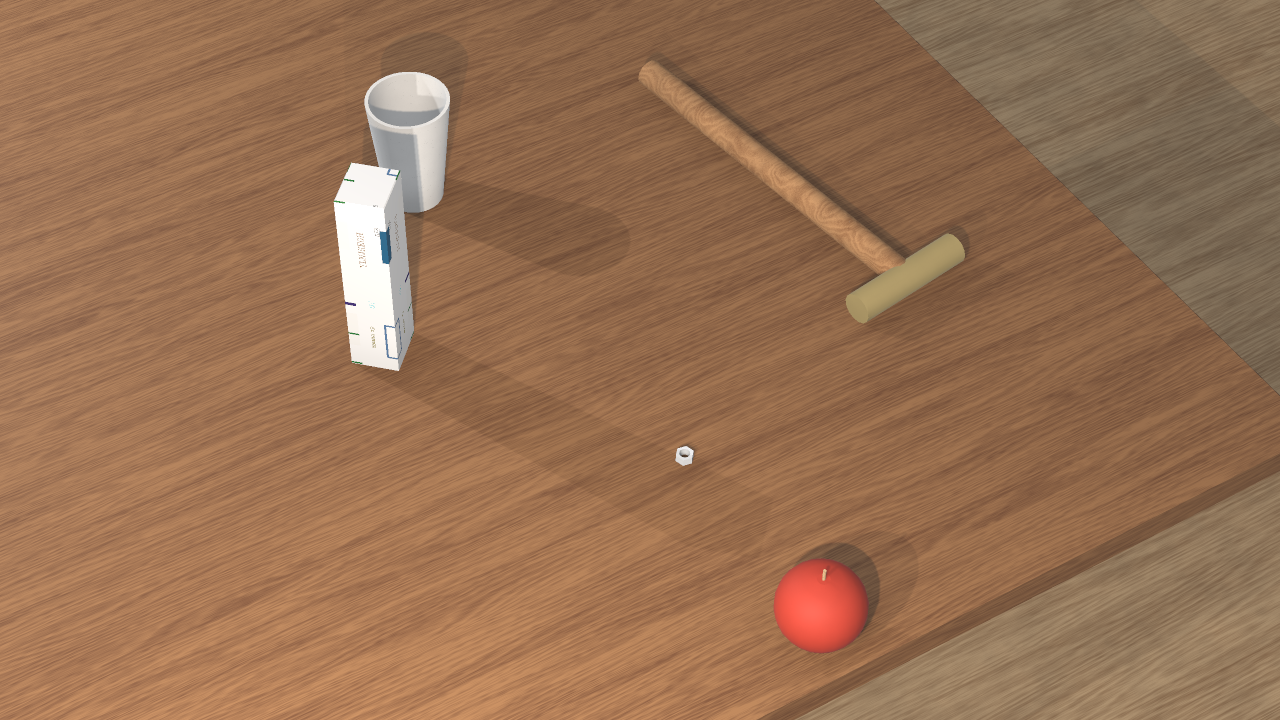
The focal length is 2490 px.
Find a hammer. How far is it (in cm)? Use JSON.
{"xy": [812, 203], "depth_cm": 209.4}
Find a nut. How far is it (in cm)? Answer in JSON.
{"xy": [684, 452], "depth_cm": 193.6}
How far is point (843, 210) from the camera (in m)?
2.088
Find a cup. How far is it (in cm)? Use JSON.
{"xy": [411, 133], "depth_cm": 203.5}
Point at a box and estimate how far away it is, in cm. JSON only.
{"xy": [374, 265], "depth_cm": 190.7}
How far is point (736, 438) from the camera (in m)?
1.950
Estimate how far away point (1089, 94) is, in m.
3.181
